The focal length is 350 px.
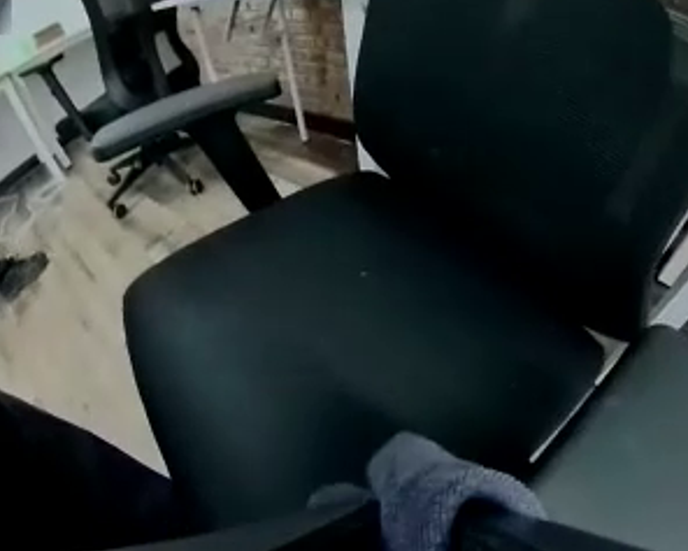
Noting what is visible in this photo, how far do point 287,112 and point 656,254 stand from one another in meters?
1.898

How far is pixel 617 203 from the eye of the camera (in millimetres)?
245

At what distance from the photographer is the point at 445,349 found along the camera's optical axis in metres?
0.316

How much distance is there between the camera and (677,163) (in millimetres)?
191

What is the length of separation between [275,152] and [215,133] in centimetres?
126.2

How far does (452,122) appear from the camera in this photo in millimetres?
376

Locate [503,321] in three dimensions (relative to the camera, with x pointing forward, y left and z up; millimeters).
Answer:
(327, -159, -44)

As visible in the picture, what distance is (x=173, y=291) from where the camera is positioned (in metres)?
0.442

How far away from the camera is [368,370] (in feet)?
1.039

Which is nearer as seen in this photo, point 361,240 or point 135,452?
point 361,240

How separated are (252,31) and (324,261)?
1.768 m

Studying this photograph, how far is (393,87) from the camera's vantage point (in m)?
0.430

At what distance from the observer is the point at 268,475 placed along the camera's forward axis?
26.5cm

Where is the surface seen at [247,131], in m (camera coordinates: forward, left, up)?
(1.883, 0.521, 0.768)

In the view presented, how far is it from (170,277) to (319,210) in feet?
0.715

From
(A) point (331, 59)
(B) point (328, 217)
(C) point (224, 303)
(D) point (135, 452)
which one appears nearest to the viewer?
(C) point (224, 303)

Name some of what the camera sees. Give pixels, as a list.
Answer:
- bluish cloth (431, 475)

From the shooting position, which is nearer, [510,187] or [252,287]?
[510,187]
